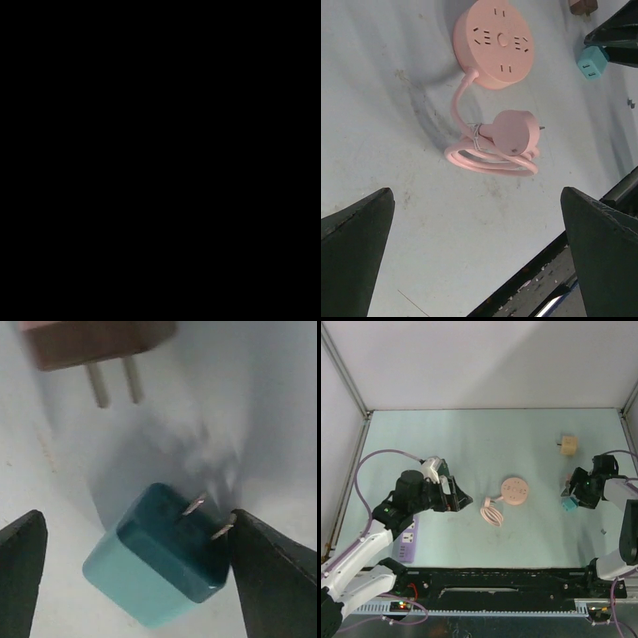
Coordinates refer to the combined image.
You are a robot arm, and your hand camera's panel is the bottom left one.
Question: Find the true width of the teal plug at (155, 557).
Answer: 3.9 centimeters

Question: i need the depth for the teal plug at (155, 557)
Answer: 13.5 centimeters

